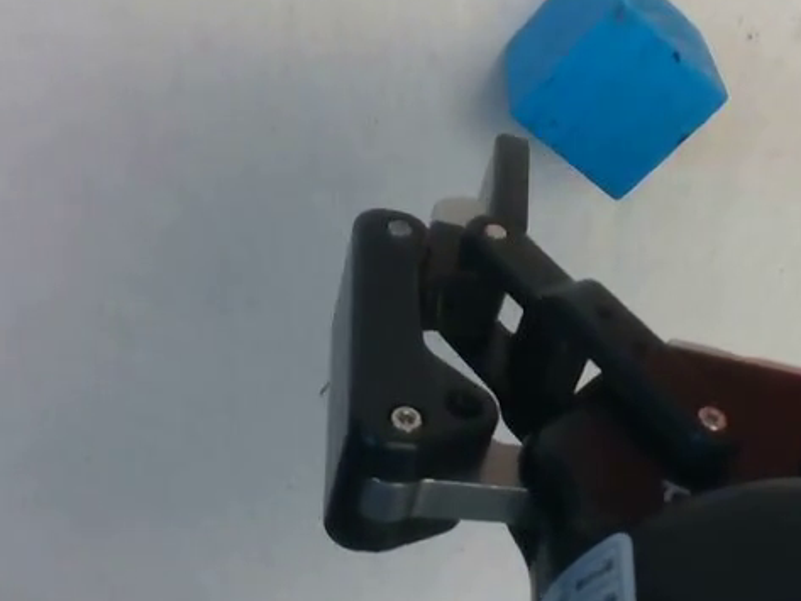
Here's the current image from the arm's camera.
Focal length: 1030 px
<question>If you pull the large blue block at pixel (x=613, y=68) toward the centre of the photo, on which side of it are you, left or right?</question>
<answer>Left.</answer>
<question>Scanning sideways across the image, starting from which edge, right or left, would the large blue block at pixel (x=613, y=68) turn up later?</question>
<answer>Left.</answer>
